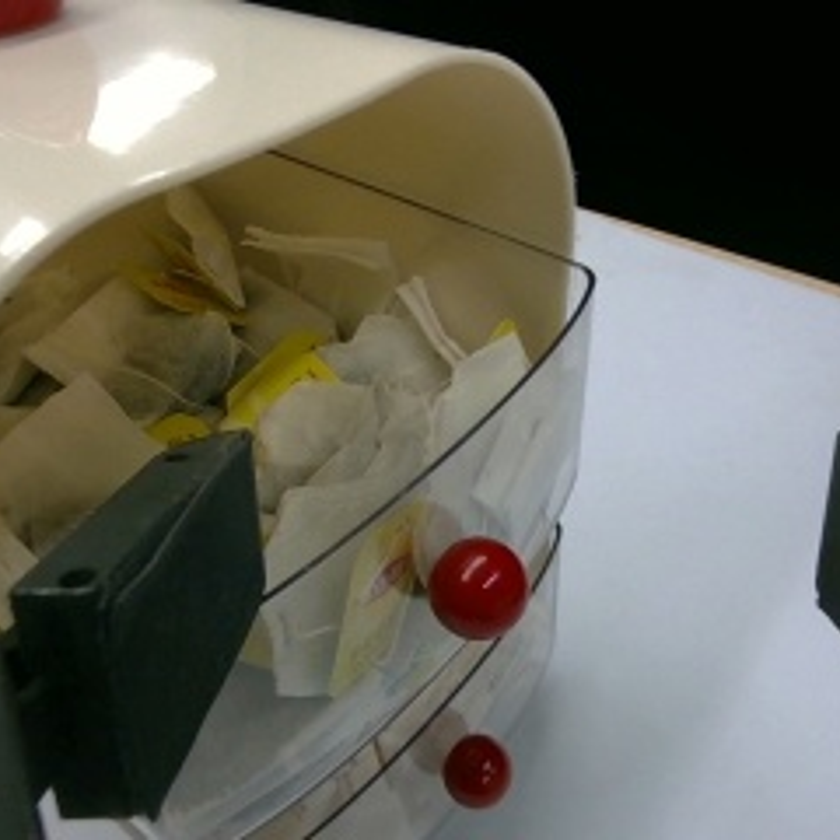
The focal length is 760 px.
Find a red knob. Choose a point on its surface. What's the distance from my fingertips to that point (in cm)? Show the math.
Where the fingertips would meet: at (548, 470), depth ≈ 11.4 cm
Red knob: at (481, 579), depth ≈ 14.7 cm
Forward = object depth − fingertip depth = 14.7 − 11.4 = 3.3 cm
Right of the fingertips ≈ -1.0 cm
Down from the fingertips ≈ 2.3 cm
Straight-line distance = √(forward² + right² + down²) = √(3.3² + (-1.0)² + 2.3²) = 4.1 cm
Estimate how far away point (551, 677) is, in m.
0.269
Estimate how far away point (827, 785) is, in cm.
23.9
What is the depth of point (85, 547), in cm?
7.1
